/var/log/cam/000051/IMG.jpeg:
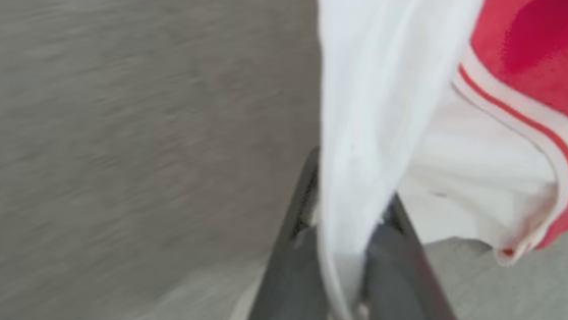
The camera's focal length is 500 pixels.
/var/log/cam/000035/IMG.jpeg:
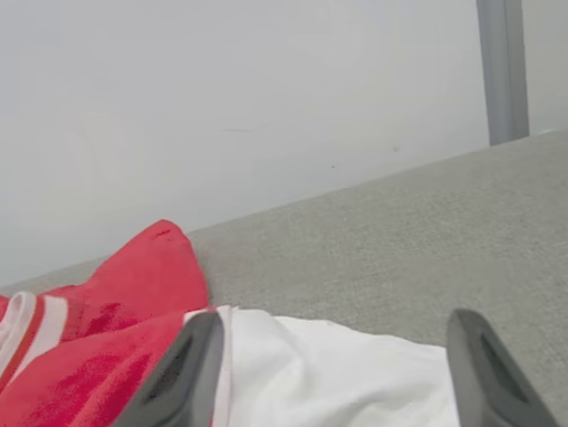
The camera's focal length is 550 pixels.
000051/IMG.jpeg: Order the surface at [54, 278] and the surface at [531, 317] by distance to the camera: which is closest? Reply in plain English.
The surface at [54, 278].
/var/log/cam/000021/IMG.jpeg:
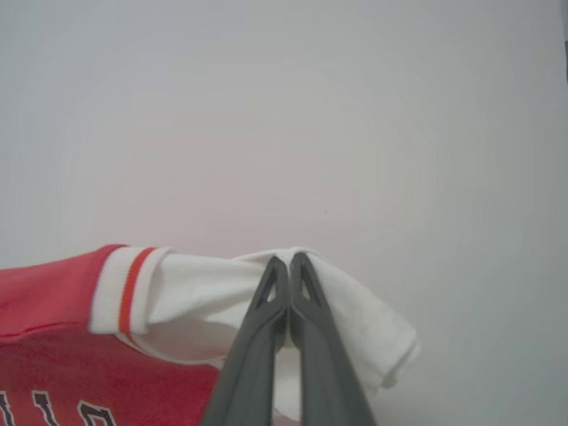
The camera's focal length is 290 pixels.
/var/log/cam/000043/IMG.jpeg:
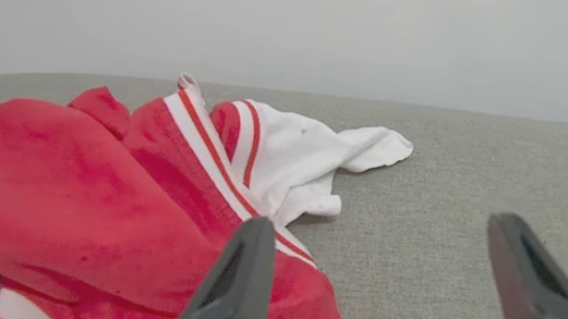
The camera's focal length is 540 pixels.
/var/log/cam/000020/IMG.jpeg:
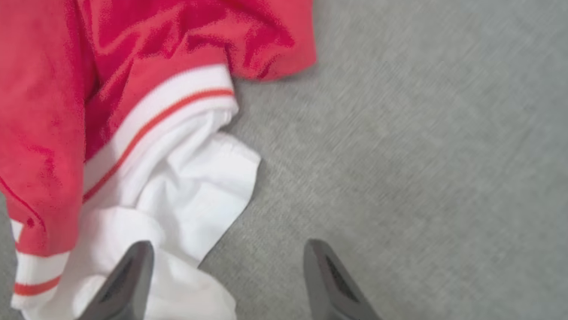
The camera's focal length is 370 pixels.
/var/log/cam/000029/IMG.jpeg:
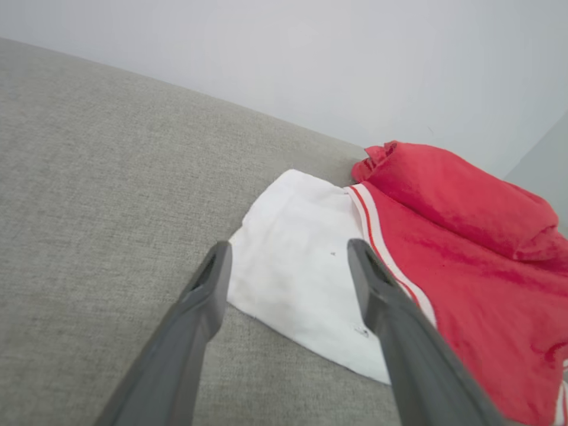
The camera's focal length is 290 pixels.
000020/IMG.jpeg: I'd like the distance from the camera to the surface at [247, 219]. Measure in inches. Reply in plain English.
The surface at [247, 219] sits about 6.3 in away.
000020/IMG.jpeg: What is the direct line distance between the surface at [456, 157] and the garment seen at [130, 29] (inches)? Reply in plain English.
approx 5.9 in
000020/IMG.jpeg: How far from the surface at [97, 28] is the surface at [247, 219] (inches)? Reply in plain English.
About 4.0 in, straight-line.
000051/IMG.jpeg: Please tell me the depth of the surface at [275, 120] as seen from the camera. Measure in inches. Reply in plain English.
That's 5.7 in.
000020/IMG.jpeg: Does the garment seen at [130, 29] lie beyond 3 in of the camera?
Yes
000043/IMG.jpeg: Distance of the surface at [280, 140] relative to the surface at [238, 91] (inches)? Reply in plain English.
Approximately 6.8 in.
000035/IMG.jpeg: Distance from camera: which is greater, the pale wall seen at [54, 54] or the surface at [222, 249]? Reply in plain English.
The pale wall seen at [54, 54] is further.
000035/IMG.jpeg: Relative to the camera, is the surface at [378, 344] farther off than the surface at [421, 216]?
No
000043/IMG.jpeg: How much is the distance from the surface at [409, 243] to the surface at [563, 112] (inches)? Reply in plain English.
Just about 16.6 in.
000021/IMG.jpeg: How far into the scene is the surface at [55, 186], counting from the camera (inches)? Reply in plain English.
The surface at [55, 186] sits about 13.3 in away.
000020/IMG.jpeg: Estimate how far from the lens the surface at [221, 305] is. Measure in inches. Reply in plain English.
Estimated at 5.2 in.
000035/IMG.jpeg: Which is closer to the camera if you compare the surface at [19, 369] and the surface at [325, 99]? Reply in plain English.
the surface at [19, 369]
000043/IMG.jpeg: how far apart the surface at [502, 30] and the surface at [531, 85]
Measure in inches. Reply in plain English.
Roughly 3.1 in.
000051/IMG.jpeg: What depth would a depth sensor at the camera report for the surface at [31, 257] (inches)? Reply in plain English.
5.0 in or so.
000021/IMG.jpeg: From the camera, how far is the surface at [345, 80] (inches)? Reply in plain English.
12.1 in.
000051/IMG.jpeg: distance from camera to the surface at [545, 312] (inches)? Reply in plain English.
I'd say 7.6 in.
